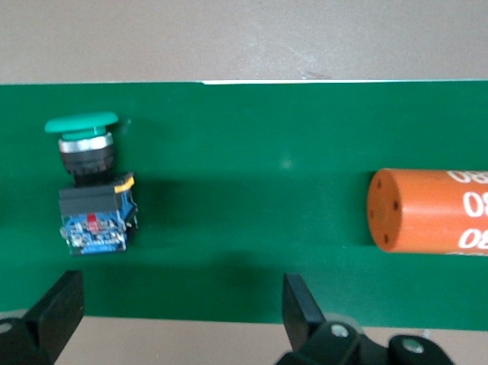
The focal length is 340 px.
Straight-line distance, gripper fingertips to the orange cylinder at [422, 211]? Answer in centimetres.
Distance is 11.7 centimetres.
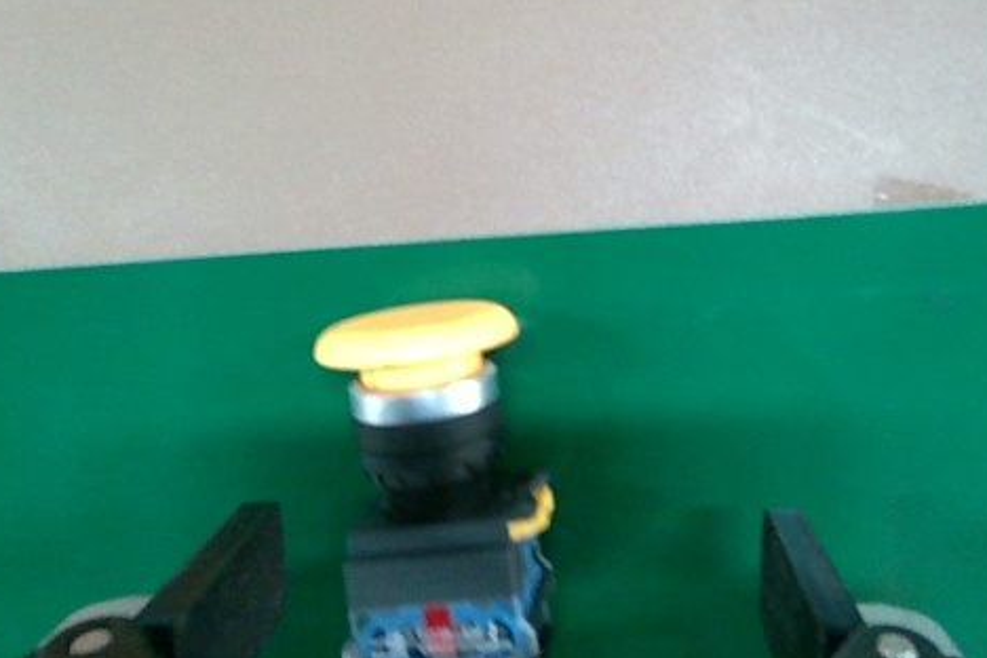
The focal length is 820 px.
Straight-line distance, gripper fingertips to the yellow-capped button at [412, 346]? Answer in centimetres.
Distance is 4.4 centimetres.
